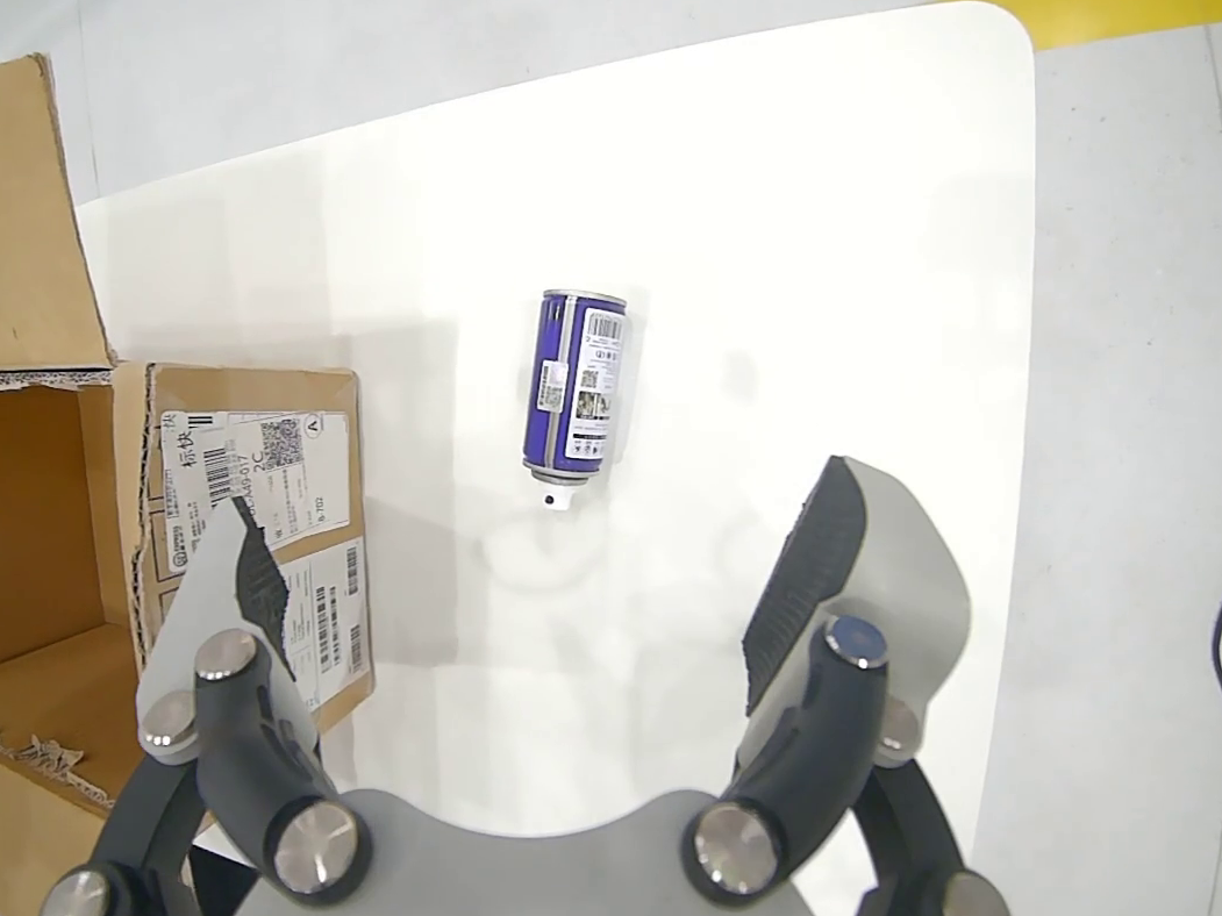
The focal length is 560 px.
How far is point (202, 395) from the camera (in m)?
0.268
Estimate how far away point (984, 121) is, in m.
0.249
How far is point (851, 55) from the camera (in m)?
0.264
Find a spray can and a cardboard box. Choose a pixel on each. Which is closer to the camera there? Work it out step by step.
Spray can: at (583, 327), depth ≈ 27.9 cm
Cardboard box: at (19, 485), depth ≈ 43.5 cm
Compare the depths: 27.9 < 43.5
Closer: spray can
